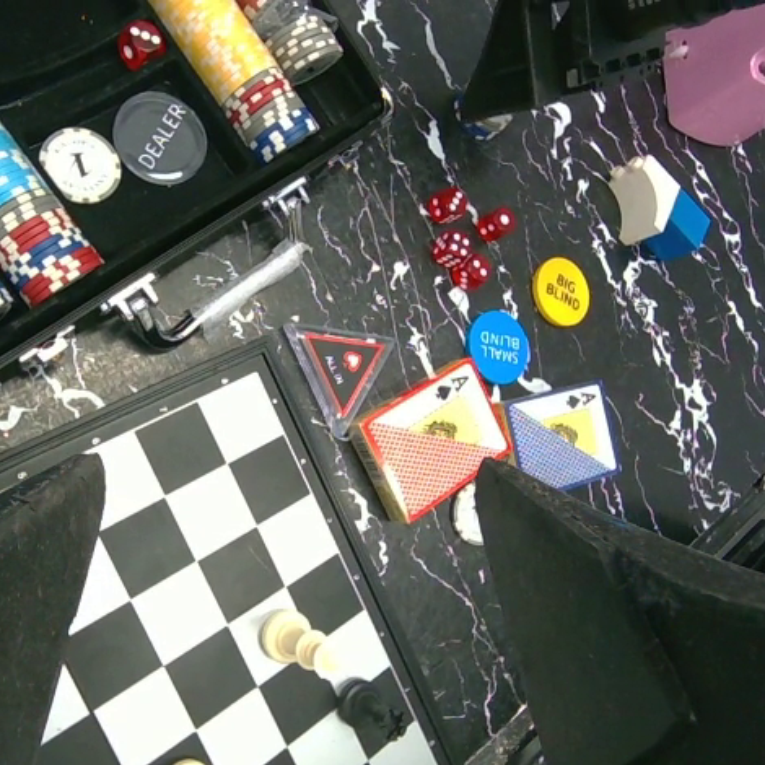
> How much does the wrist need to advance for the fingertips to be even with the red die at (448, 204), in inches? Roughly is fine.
11 in
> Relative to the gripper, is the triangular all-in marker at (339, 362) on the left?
no
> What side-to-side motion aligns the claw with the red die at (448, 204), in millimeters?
right 98 mm
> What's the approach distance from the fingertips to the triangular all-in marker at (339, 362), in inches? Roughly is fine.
7 in
